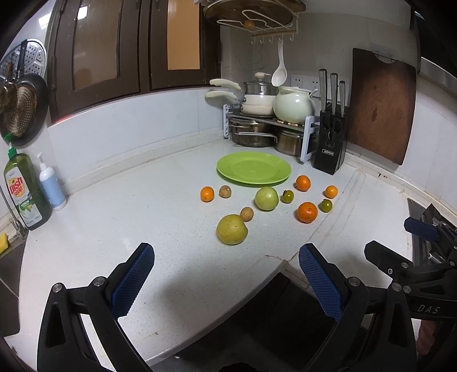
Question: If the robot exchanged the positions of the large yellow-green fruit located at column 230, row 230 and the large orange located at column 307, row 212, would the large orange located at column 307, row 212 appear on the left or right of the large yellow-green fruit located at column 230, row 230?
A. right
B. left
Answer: B

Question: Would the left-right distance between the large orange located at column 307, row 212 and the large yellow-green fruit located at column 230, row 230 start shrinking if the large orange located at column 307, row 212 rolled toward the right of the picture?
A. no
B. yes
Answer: A

